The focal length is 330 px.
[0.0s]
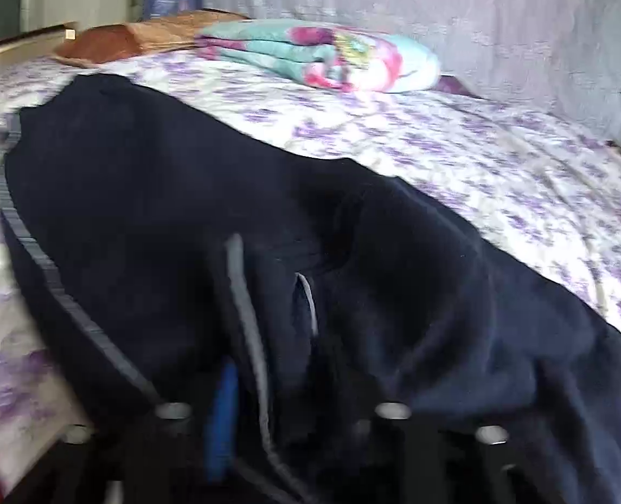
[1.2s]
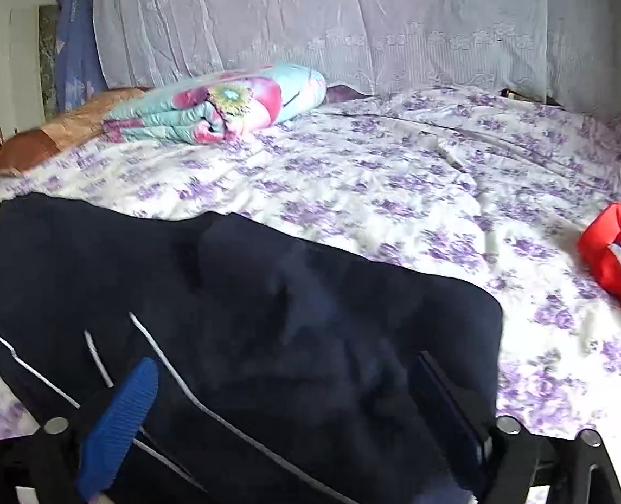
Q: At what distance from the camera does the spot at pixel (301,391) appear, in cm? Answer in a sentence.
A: Its depth is about 16.0 cm.
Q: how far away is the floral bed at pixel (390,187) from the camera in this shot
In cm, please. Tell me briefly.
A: Estimated at 41.8 cm.
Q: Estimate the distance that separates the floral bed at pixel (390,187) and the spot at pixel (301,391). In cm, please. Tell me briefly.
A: ~31.9 cm
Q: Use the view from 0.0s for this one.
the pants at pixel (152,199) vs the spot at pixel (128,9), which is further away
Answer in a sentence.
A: The spot at pixel (128,9) is deeper.
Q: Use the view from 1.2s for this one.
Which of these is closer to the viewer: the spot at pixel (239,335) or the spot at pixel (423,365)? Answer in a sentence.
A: The spot at pixel (423,365) sits closer.
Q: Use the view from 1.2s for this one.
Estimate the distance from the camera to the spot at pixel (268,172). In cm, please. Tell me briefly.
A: Depth: 47.1 cm.
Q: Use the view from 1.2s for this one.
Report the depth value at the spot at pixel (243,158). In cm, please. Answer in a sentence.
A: It's 52.1 cm away.
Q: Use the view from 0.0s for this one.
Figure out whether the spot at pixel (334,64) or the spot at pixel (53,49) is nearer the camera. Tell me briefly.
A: Looks like the spot at pixel (334,64).
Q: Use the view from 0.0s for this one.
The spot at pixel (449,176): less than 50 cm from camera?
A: Yes
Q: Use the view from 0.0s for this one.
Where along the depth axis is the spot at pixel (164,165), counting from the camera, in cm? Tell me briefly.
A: Roughly 18.9 cm from the viewpoint.
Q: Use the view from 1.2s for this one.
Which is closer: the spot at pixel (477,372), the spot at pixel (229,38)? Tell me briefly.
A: Looks like the spot at pixel (477,372).
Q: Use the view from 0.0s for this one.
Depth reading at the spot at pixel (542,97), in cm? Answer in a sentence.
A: It's 58.0 cm away.
